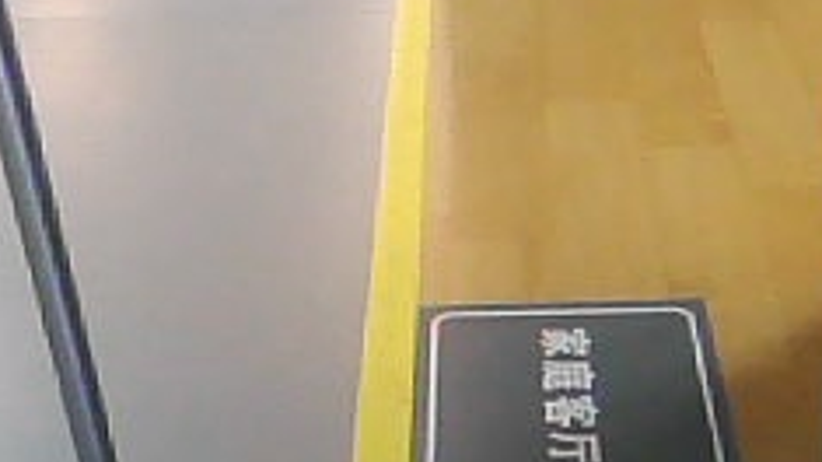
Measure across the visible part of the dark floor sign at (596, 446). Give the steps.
Physical span ≈ 30.4 cm
Edges: (416, 452), (731, 442)
Span in the image = √((731 − 416)² + (452 − 442)²) = 315 px
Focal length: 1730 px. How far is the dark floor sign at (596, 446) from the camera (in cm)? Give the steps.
Distance = focal length × physical span / span in the image = 1730 × 30.4 / 315 = 167.0 cm
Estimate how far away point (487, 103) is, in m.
2.328
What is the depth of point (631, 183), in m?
2.135
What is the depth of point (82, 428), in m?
1.127
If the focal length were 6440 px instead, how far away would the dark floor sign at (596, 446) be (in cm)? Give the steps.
Distance = focal length × physical span / span in the image = 6440 × 30.4 / 315 = 621.5 cm
